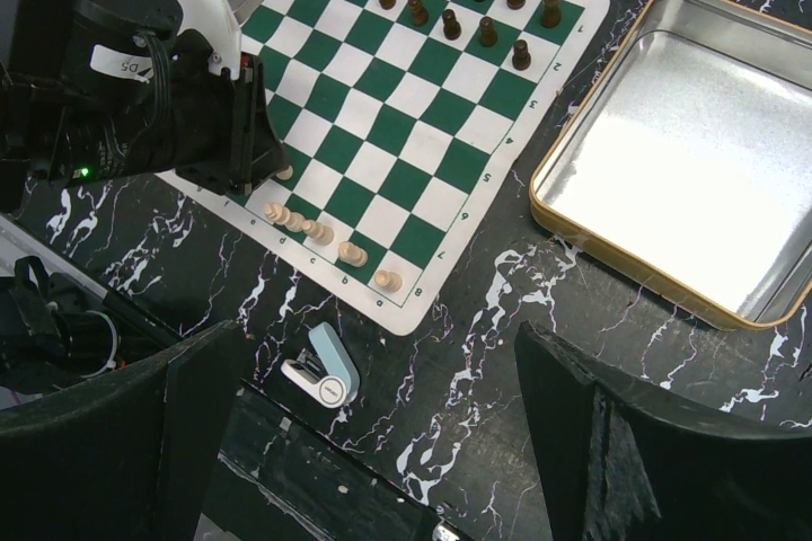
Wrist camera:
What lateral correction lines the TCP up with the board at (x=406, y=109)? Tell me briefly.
It comes to 0.6 inches to the right.
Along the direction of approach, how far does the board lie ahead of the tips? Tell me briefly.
Close to 12.2 inches.
